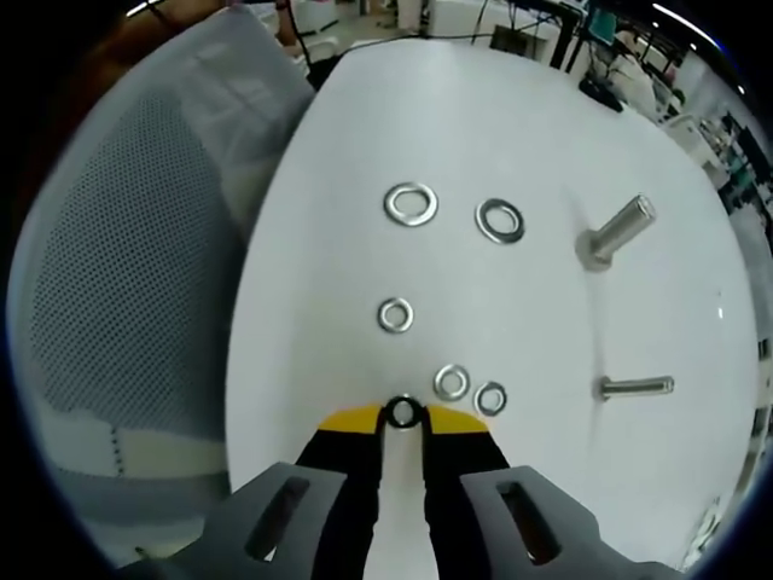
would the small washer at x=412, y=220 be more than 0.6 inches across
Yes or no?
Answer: yes
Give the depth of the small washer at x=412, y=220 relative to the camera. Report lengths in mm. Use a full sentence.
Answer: In this image, the depth of the small washer at x=412, y=220 is roughly 159 millimeters.
